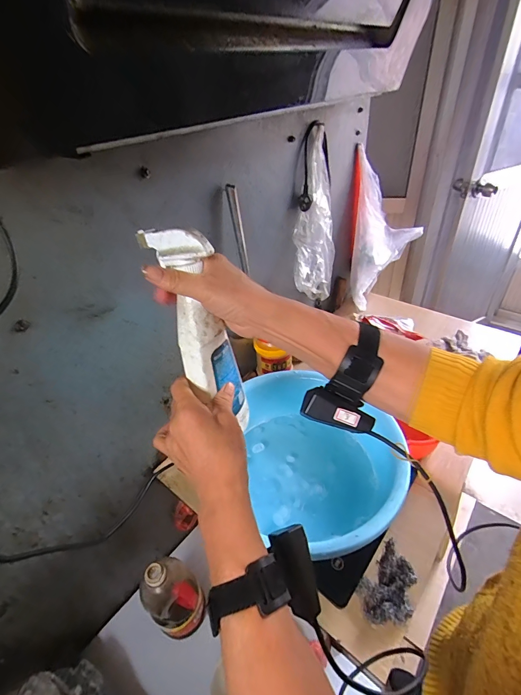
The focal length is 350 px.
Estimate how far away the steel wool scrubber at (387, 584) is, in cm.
50.3
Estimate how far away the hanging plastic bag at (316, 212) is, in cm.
80.9
